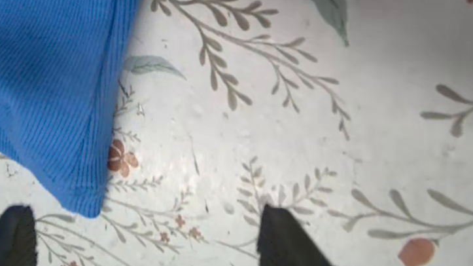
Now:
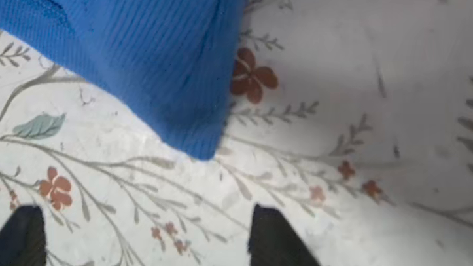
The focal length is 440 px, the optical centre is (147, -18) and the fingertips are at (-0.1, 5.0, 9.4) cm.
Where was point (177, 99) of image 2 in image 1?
[74, 173]
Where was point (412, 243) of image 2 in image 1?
out of view
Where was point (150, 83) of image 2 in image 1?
[56, 162]
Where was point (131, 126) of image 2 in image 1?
[45, 192]
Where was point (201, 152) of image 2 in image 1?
[92, 210]
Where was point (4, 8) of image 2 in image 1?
out of view
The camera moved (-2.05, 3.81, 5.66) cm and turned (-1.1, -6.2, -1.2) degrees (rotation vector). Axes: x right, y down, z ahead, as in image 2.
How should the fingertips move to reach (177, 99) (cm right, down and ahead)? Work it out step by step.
In image 1: (74, 173)
Lens distortion: small, but non-square pixels can throw off triangulation
Depth by eye: about 11.6 cm
Right of the camera: about 0.8 cm
Down from the camera: about 2.9 cm
Offset = (right, down, depth) - fingertips = (0.8, 2.9, 11.6) - (-0.1, 5.0, 9.4) = (0.9, -2.1, 2.2) cm
Is that point where the fingertips would close? no
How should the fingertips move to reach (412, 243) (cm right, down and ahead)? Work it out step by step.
In image 1: out of view, so can't triangulate
Depth by eye: about 10.2 cm
Right of the camera: about 6.2 cm
Down from the camera: about 5.7 cm
Offset = (right, down, depth) - fingertips = (6.2, 5.7, 10.2) - (-0.1, 5.0, 9.4) = (6.3, 0.7, 0.8) cm
Is that point where the fingertips would close? no
